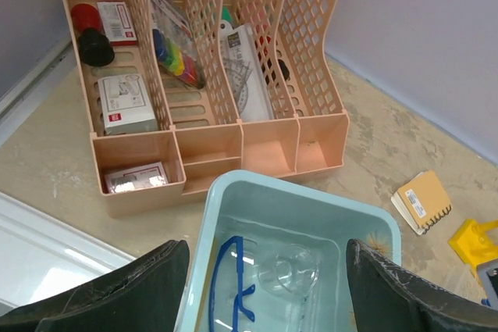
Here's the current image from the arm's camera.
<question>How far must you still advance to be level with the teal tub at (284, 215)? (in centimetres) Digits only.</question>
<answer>16.2</answer>
